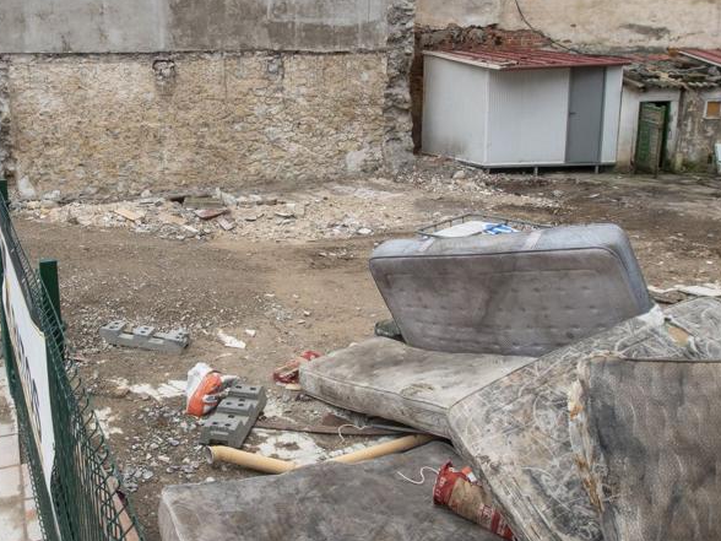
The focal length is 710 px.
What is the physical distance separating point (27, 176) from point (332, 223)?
4942 mm

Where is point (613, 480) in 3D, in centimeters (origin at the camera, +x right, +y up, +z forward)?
(88, -75, 285)

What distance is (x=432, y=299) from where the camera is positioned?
15.7 ft

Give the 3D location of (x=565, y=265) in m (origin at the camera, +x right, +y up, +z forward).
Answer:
(1.12, 0.04, 4.31)

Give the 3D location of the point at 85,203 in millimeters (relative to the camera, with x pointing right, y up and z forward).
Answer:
(-4564, 1108, 11095)

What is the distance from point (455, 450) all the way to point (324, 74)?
33.8ft

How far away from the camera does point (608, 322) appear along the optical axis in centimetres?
435

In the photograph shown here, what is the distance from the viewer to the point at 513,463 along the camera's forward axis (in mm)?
3245

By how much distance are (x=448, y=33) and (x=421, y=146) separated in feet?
8.60

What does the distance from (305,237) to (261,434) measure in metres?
5.55

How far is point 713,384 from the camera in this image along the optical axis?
315 cm

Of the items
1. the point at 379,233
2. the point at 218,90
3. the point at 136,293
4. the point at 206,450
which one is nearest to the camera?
the point at 206,450

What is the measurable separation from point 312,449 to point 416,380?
2.41ft

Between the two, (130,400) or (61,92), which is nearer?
(130,400)

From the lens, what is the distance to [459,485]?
3385mm

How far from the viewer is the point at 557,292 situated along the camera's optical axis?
440 cm

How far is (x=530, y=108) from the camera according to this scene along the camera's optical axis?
15.0m

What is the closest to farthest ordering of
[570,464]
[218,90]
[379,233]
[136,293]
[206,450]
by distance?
[570,464] → [206,450] → [136,293] → [379,233] → [218,90]

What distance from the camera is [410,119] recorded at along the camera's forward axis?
46.6 ft

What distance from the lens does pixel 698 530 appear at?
9.38 ft

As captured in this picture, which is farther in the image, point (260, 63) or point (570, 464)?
point (260, 63)

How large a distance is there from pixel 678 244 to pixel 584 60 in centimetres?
648

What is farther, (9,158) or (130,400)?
(9,158)
